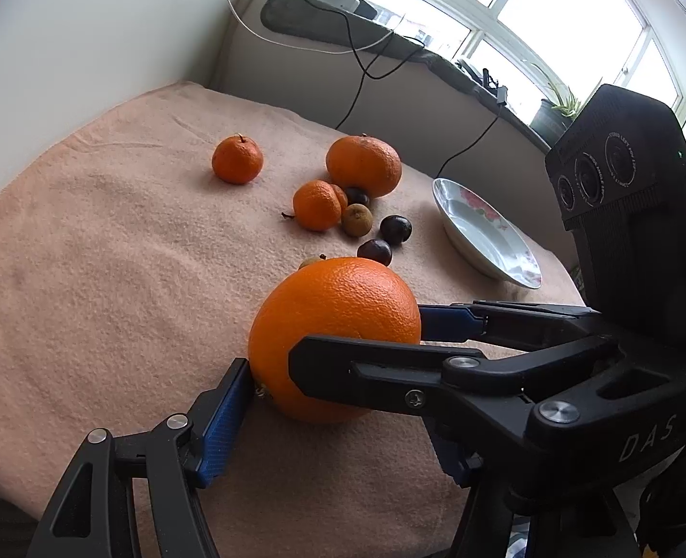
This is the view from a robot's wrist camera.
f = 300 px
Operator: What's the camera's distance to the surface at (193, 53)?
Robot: 29.9 cm.
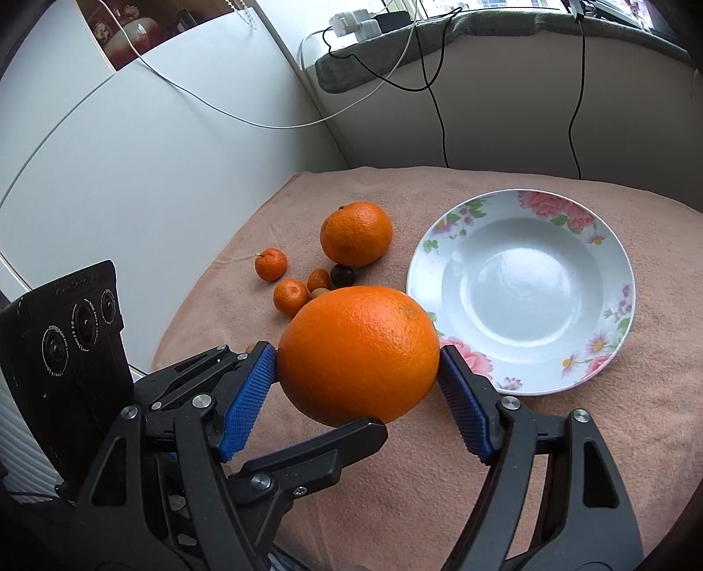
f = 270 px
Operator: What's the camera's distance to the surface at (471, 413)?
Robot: 7.2 cm.
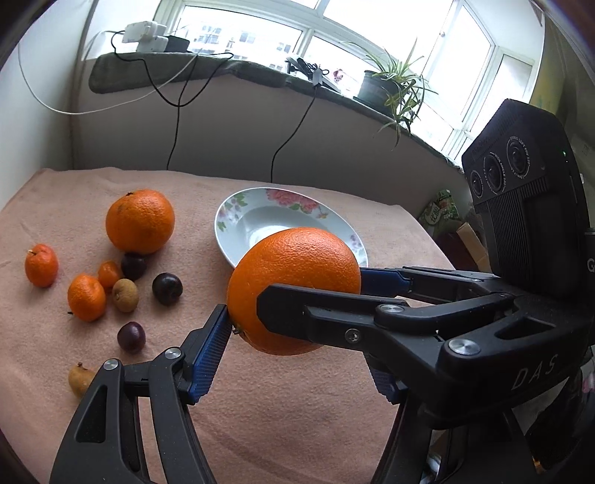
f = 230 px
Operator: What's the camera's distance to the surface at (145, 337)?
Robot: 13.0 cm.
